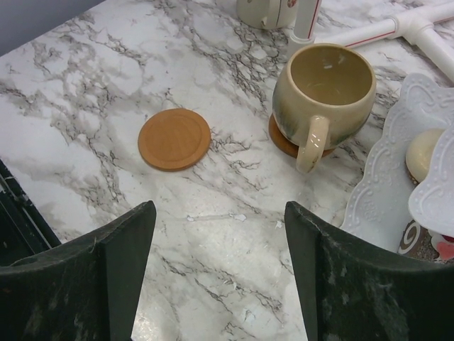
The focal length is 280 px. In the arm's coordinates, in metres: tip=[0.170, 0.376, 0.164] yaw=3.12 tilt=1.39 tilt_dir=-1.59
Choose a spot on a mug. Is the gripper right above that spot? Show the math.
Mug: pixel (323, 95)
Spot straight below the gripper: (228, 266)
Gap right in the picture ≈ 0.112 m
Gap up in the picture ≈ 0.176 m
Picture right, in the arm's axes = (cos(yaw), sin(yaw)) = (cos(3.12), sin(3.12)) = (-1.000, 0.022)
Picture up, in the arm's axes = (-sin(yaw), cos(yaw)) = (-0.022, -1.000)
Move = gap right × picture right + gap up × picture up = 0.112 × (-1.000, 0.022) + 0.176 × (-0.022, -1.000) = (-0.116, -0.174) m
Target = tip + move = (0.170, 0.376) + (-0.116, -0.174) = (0.054, 0.202) m
Distance to move = √((-0.116)² + (-0.174)²) = 0.209 m
Lined up (within 0.02 m)? 0.209 ≥ 0.02, so no
